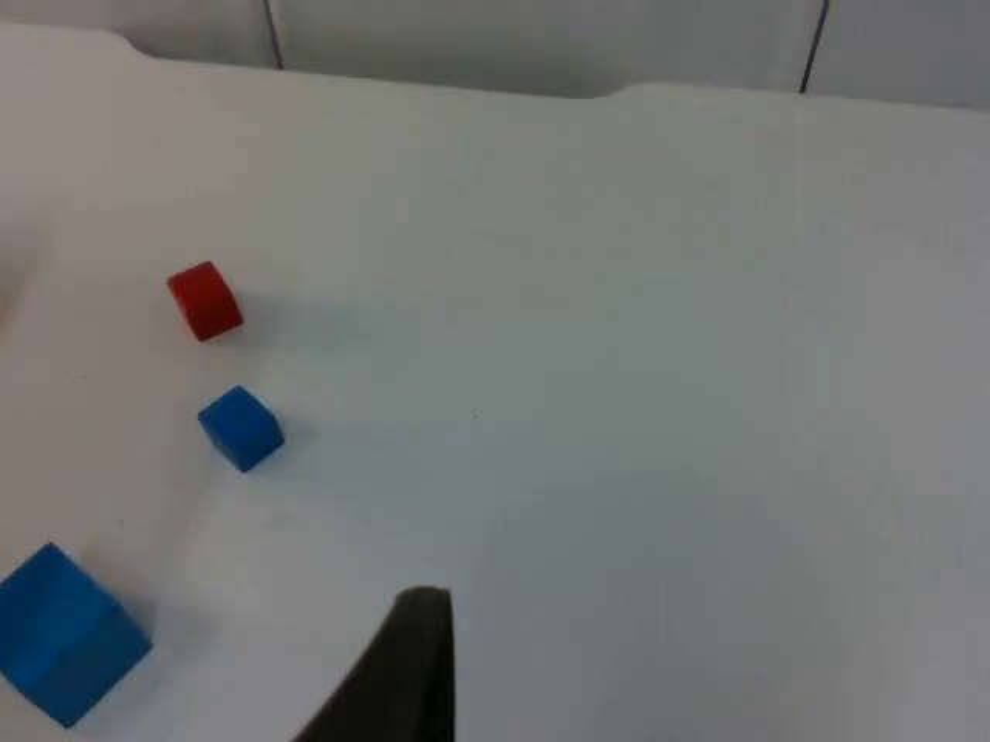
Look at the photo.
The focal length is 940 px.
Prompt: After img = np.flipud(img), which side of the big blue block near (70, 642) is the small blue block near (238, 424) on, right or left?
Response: right

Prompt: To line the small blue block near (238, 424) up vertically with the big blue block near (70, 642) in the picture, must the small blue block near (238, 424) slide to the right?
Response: no

